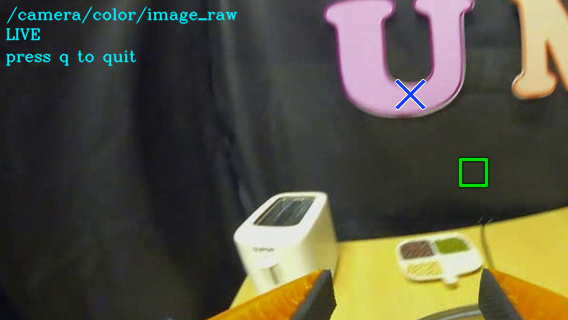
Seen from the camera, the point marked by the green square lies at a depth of 58.0 centimetres.
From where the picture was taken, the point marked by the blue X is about 57.9 centimetres away.
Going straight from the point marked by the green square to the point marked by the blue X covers 24.7 centimetres.
